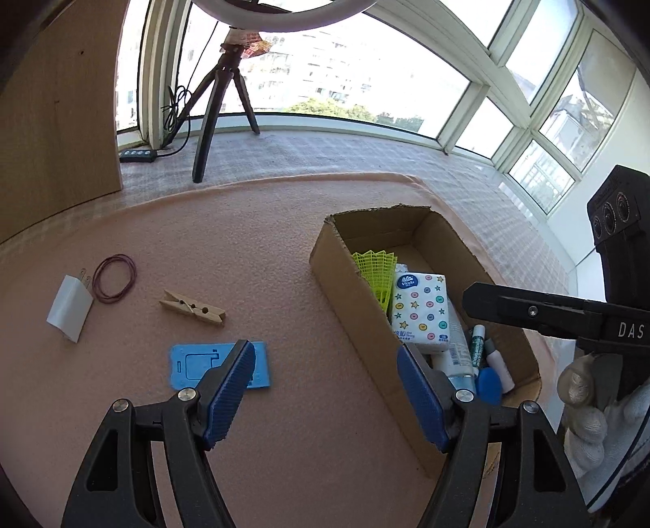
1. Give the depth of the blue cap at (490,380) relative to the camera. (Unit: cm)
That's 21.2 centimetres.
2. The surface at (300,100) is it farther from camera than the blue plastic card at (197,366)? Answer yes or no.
yes
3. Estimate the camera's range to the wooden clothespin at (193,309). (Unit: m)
Looks like 0.182 metres.
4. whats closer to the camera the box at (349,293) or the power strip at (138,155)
The box, it seems.
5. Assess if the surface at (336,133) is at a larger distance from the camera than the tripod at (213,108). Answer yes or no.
yes
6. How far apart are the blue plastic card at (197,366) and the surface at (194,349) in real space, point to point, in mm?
About 13 millimetres.
